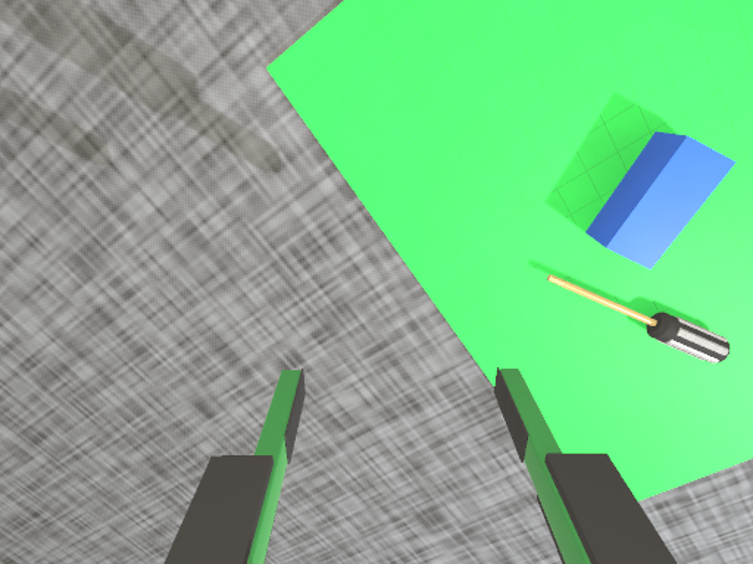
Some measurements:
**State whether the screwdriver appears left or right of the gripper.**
Right

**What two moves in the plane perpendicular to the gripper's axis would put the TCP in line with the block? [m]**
Right 0.136 metres and up 0.058 metres

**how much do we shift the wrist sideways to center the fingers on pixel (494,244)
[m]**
Right 0.064 metres

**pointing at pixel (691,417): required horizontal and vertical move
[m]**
Right 0.219 metres and down 0.107 metres

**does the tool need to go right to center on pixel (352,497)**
No

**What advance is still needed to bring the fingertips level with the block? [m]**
0.075 metres

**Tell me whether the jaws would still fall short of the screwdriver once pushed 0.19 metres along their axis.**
No

